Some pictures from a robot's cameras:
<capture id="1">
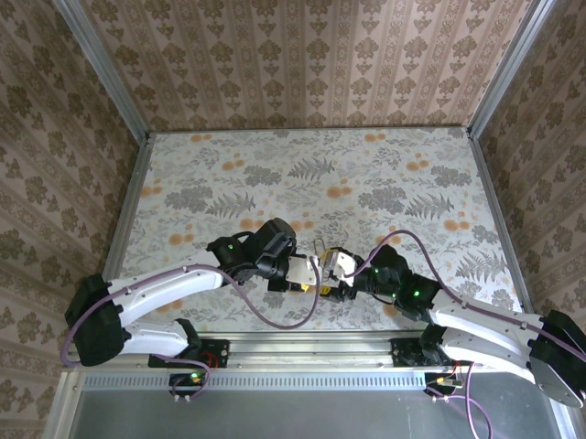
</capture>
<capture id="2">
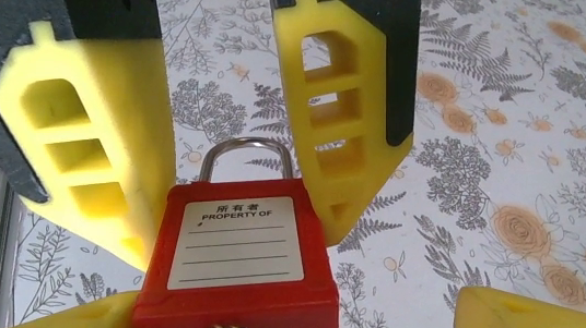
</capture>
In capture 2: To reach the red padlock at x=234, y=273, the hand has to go left.
